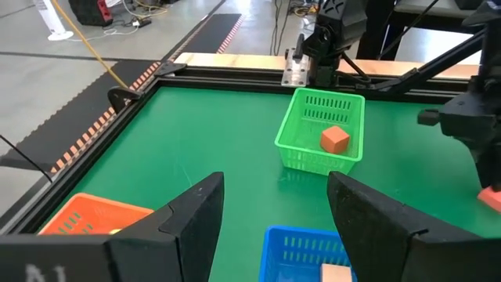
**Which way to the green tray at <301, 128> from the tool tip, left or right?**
Right, that's it.

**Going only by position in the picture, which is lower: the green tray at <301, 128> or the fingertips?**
The fingertips are lower in the picture.

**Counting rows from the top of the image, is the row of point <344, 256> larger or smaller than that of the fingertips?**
The row number is larger for point <344, 256>.

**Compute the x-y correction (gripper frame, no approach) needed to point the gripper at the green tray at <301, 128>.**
Move 2.9 in right and 2.8 in down.

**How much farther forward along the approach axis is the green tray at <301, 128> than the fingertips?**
12.8 in along the approach axis.

